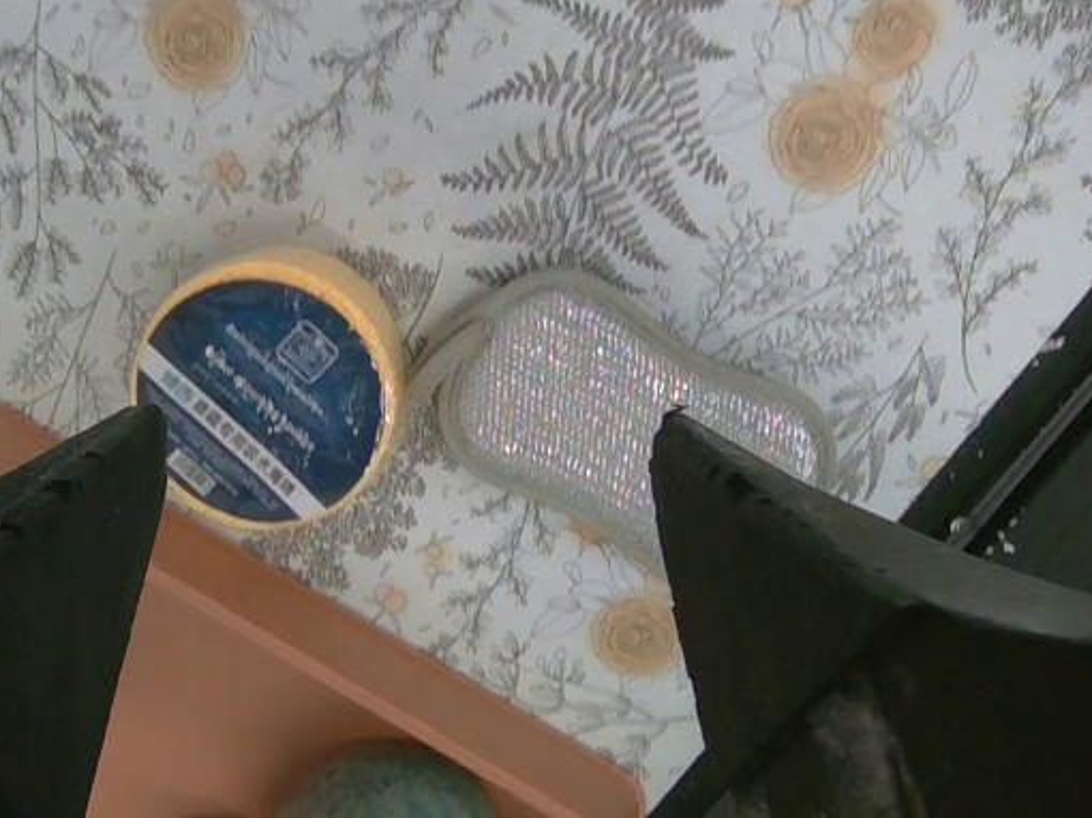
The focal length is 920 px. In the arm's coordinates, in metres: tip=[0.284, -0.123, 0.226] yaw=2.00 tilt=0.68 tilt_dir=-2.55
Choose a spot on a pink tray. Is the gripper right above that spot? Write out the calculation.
Pink tray: at (268, 679)
Where the gripper would land: (479, 253)
Offset right in the image ≈ -0.087 m
Offset up in the image ≈ -0.187 m
Image right, in the arm's axes = (cos(yaw), sin(yaw)) = (cos(2.00), sin(2.00)) = (-0.416, 0.909)
Image up, in the arm's axes = (-sin(yaw), cos(yaw)) = (-0.909, -0.416)
Move = offset right · image right + offset up · image up = -0.087 · (-0.416, 0.909) + (-0.187) · (-0.909, -0.416) = (0.206, -0.001) m
New position = tip + move = (0.284, -0.123) + (0.206, -0.001) = (0.490, -0.124) m
Length of the move = √(0.206² + (-0.001)²) = 0.206 m
Lined up (within 0.02 m)? 0.206 ≥ 0.02, so no
